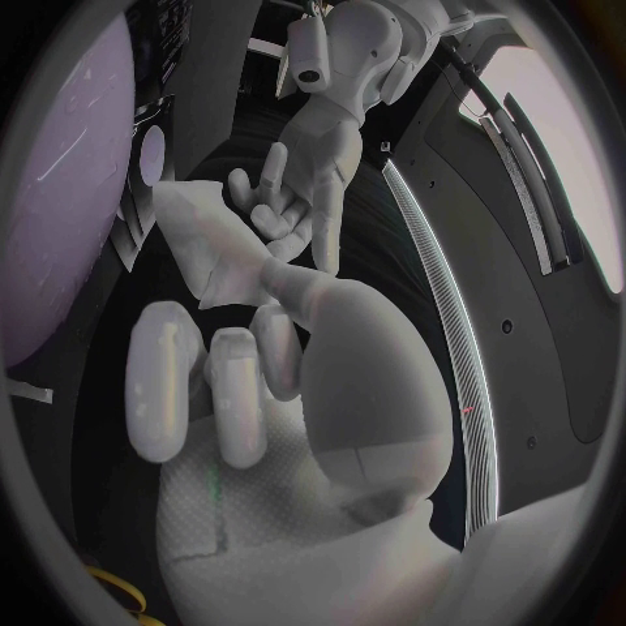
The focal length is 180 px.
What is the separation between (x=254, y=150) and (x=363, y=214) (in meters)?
0.930

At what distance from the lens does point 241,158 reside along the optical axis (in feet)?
3.104

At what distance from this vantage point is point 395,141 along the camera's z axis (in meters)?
2.094

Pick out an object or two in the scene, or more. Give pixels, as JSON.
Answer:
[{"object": "mask", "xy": [214, 247]}]

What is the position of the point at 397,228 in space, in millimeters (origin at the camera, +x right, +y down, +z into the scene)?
(847, -639, 1481)

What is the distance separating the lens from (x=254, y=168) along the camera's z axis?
945mm

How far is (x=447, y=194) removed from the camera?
1.309 m

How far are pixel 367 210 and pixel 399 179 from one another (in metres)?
1.258

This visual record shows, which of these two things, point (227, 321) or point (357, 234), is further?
point (357, 234)

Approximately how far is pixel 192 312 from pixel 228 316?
0.123 metres

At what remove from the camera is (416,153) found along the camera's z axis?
172.5 centimetres

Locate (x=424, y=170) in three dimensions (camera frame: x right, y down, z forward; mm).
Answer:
(1425, -1400, 1607)

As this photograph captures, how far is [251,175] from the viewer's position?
0.898 meters

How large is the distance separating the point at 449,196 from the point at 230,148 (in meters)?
2.010

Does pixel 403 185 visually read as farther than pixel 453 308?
Yes

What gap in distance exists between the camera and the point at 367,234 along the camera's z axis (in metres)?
1.179

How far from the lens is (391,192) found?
6.700ft
